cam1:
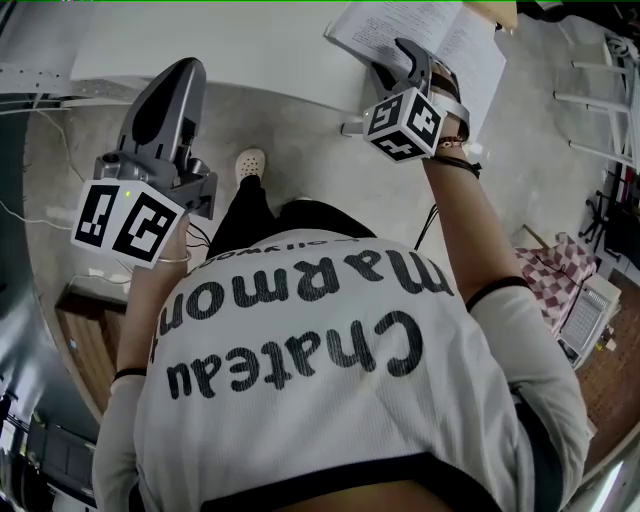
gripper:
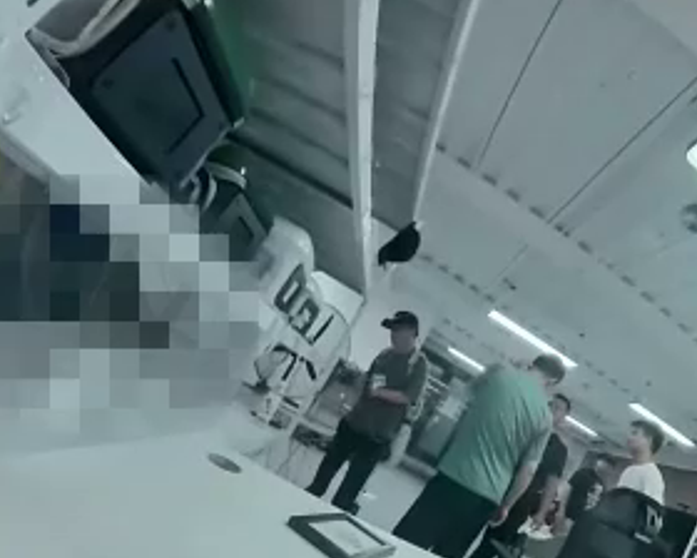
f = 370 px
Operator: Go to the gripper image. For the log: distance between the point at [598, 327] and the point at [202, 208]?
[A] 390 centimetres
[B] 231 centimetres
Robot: [A] 390 centimetres
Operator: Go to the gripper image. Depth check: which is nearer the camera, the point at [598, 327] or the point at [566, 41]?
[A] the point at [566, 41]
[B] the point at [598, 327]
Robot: [A] the point at [566, 41]
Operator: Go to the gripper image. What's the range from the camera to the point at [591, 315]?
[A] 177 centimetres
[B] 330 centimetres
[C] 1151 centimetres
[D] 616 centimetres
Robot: [B] 330 centimetres
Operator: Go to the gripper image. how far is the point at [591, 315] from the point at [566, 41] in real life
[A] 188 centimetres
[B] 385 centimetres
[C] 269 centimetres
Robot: [C] 269 centimetres
